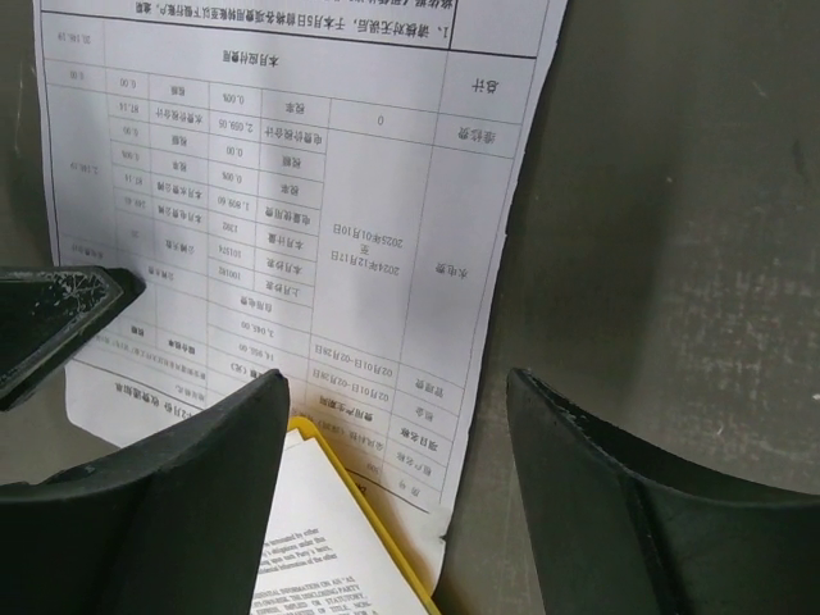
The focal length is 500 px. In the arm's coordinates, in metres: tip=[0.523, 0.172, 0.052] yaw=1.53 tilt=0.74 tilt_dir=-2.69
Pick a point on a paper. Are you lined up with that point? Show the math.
Paper: at (300, 165)
Spot straight below the gripper: (428, 354)
Gap right in the image ≈ -0.048 m
Gap up in the image ≈ 0.062 m
Image right, in the arm's axes = (cos(yaw), sin(yaw)) = (cos(1.53), sin(1.53)) = (0.041, 0.999)
Image up, in the arm's axes = (-sin(yaw), cos(yaw)) = (-0.999, 0.041)
Move = gap right · image right + gap up · image up = -0.048 · (0.041, 0.999) + 0.062 · (-0.999, 0.041) = (-0.064, -0.045) m
Target = tip + move = (0.523, 0.172) + (-0.064, -0.045) = (0.459, 0.127) m
Distance to move = √((-0.064)² + (-0.045)²) = 0.078 m
Lined up (within 0.02 m)? 0.078 ≥ 0.02, so no
